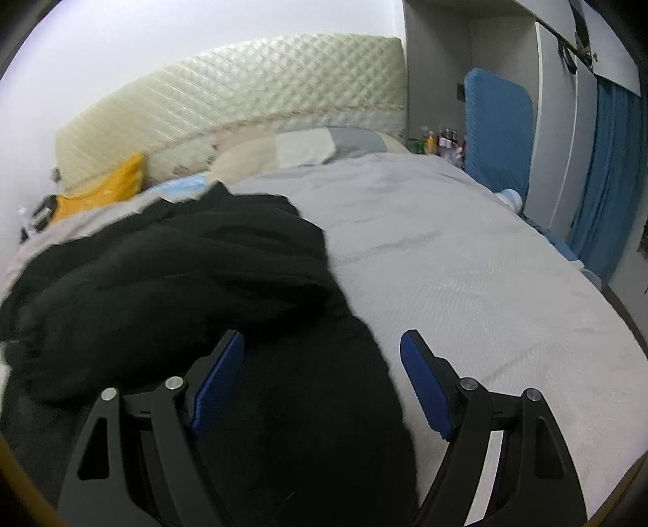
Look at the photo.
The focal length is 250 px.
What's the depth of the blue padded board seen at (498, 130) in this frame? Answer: Depth: 550 millimetres.
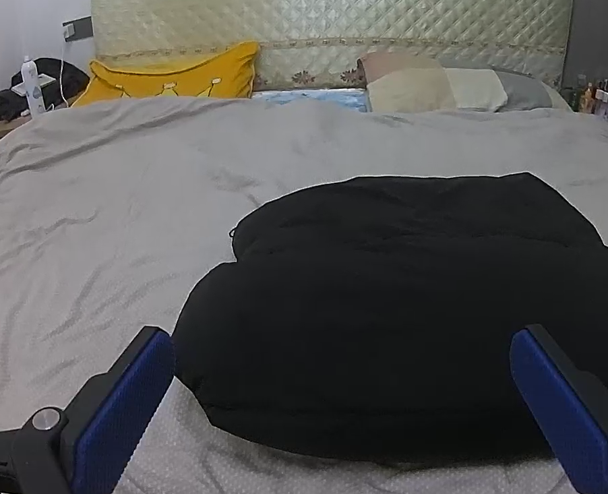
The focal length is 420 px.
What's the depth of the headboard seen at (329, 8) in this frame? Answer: Depth: 1194 millimetres.
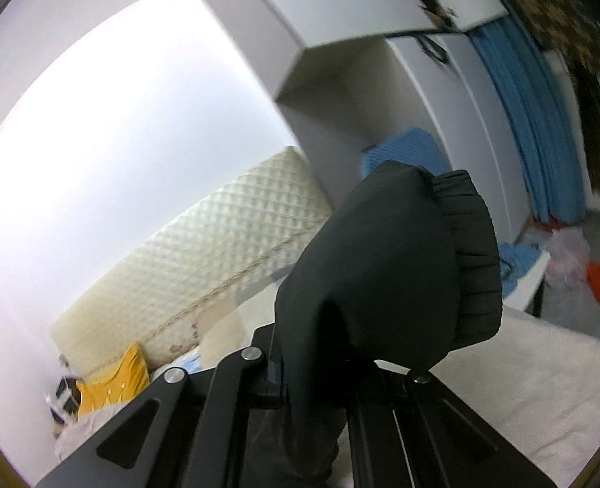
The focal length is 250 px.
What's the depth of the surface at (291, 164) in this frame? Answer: Depth: 1047 millimetres.
